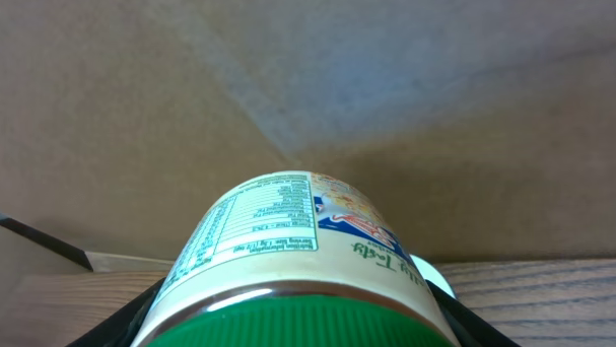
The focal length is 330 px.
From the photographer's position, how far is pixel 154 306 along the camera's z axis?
0.070 m

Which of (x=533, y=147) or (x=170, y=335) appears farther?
(x=533, y=147)

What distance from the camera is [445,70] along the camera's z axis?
0.377ft

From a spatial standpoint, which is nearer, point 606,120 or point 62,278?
point 606,120

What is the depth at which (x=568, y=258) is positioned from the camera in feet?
0.607

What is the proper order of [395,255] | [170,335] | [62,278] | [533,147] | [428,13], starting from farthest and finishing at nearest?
1. [62,278]
2. [533,147]
3. [428,13]
4. [395,255]
5. [170,335]

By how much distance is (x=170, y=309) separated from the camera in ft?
0.207

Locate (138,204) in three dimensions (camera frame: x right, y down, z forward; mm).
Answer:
(-144, 26, 275)

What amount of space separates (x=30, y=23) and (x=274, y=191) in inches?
5.38

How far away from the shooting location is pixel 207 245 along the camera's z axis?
0.253 ft

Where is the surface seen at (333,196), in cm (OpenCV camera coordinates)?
(0.7, 0.6, 8.9)

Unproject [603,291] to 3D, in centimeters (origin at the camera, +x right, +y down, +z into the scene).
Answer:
(14.4, 5.8, 16.1)

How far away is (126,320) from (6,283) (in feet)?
2.561

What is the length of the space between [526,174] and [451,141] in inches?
1.50

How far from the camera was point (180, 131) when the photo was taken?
176mm

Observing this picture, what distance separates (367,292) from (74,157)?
25.1 cm

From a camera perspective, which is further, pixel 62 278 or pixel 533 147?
pixel 62 278

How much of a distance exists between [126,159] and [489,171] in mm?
213

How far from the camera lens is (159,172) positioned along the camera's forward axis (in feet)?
0.718

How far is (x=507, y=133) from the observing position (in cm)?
13.0

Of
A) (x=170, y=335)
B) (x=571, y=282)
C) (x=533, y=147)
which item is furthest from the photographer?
(x=571, y=282)

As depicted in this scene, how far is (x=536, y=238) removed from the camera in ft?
0.587
